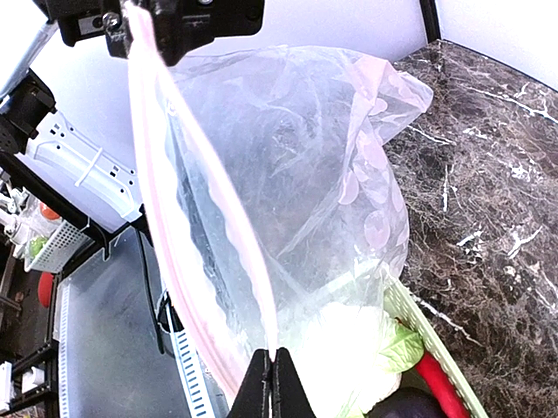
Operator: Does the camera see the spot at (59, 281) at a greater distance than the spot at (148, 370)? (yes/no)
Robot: Yes.
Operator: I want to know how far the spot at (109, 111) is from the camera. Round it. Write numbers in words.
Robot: Fifty-one centimetres.
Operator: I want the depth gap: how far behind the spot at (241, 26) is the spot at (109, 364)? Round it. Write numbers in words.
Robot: Thirty-three centimetres.
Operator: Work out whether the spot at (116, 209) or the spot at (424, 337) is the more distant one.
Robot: The spot at (116, 209).
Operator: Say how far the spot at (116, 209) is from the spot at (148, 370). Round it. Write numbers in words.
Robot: Twenty-seven centimetres.
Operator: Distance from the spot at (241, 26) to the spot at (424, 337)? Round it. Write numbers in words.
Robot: Twenty-eight centimetres.
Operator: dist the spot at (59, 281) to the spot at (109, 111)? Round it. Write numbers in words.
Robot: Fifty-four centimetres.
